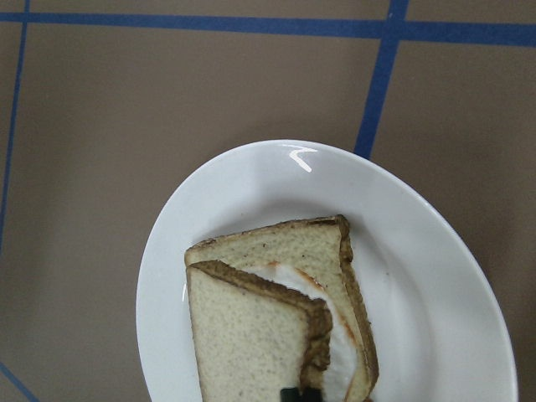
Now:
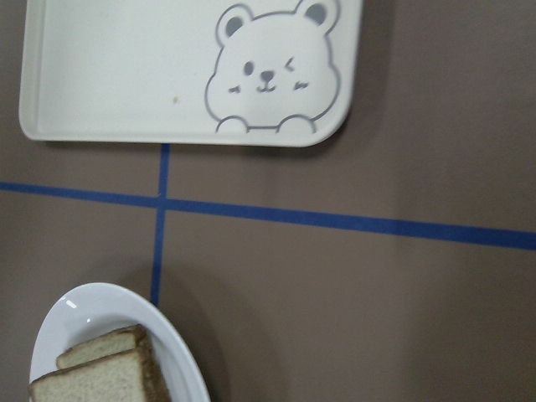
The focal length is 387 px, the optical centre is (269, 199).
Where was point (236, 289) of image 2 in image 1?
out of view
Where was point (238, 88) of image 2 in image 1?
out of view
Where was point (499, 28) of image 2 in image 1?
out of view
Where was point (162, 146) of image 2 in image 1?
out of view
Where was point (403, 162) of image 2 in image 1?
out of view
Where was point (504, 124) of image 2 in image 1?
out of view
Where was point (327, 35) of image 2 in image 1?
out of view
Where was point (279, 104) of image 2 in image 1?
out of view
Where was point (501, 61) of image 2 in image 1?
out of view
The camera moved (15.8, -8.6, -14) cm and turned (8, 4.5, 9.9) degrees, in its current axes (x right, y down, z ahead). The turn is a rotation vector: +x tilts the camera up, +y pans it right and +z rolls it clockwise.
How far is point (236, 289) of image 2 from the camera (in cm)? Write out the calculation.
Match in image 1: out of view, so can't triangulate
Depth by eye ≈ 31.1 cm
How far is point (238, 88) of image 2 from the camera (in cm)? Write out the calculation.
Match in image 1: out of view, so can't triangulate
Depth by eye ≈ 31.3 cm
